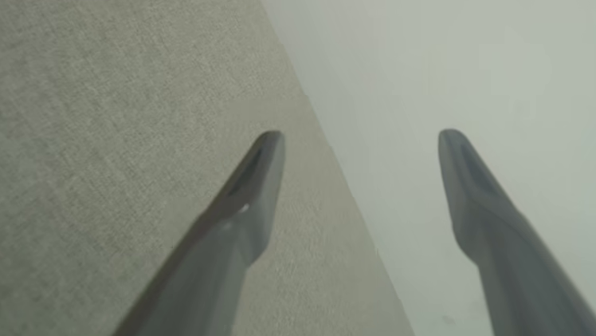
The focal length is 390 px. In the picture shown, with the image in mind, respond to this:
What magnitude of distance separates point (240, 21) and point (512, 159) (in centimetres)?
54.6

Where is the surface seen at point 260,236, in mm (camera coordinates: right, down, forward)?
(-7, 14, 88)

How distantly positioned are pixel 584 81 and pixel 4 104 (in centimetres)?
69.3

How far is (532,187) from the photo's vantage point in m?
0.669

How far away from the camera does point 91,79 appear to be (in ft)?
0.646

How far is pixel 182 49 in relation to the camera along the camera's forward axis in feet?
0.841

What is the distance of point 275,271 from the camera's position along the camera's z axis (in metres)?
0.287

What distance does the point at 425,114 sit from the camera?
64.4 centimetres

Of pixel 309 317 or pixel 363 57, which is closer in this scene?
pixel 309 317

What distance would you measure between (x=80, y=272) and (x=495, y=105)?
612 millimetres

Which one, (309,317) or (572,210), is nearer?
(309,317)

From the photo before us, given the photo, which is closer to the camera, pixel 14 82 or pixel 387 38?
pixel 14 82

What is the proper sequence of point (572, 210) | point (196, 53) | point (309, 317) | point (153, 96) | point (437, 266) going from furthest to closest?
1. point (437, 266)
2. point (572, 210)
3. point (309, 317)
4. point (196, 53)
5. point (153, 96)

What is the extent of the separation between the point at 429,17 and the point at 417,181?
1.009 feet

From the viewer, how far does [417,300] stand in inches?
34.85

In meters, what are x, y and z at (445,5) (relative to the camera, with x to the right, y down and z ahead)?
(0.220, -0.246, 0.542)

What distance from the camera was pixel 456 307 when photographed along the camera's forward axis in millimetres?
872

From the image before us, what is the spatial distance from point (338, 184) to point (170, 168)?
23.1 centimetres

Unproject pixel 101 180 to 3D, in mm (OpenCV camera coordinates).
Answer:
(-85, 5, 192)

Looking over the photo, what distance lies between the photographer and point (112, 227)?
0.193 m

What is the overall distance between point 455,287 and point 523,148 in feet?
1.192

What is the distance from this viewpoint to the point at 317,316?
1.053ft

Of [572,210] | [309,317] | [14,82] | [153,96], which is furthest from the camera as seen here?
[572,210]
